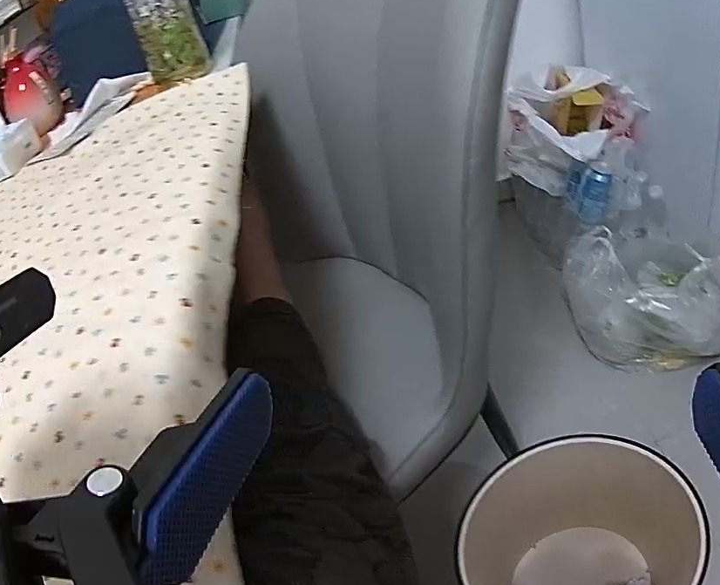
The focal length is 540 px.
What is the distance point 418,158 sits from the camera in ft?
1.784

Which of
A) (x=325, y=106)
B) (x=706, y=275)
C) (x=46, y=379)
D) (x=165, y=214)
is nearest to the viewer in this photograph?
(x=46, y=379)

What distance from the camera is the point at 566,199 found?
40.59 inches

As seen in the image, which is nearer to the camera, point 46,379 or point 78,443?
point 78,443

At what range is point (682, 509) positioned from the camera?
44.1 cm

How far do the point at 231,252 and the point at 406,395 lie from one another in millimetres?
277

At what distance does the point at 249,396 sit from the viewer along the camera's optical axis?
0.108m

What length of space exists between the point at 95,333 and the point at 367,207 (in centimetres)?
43.8

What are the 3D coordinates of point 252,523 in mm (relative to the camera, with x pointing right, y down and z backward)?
(-85, 168, -362)

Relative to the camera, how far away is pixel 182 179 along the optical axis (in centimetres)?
46.0

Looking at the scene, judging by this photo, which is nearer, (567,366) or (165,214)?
(165,214)

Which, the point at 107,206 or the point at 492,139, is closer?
the point at 492,139

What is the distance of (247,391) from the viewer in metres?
0.108

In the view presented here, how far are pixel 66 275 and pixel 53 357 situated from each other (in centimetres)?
9.6

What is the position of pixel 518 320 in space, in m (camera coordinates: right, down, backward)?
(0.348, 0.066, -1.154)

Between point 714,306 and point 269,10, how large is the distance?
84.8 cm

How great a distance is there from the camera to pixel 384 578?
14.65 inches

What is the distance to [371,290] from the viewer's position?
72.6 cm

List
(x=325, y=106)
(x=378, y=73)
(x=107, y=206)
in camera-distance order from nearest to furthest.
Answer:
(x=107, y=206) < (x=378, y=73) < (x=325, y=106)

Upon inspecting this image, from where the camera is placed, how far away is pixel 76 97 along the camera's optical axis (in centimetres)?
73.1

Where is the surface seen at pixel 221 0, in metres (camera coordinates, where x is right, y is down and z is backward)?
(-0.296, -0.545, -0.910)

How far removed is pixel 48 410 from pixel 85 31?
2.047ft

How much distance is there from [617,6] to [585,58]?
23.0 cm
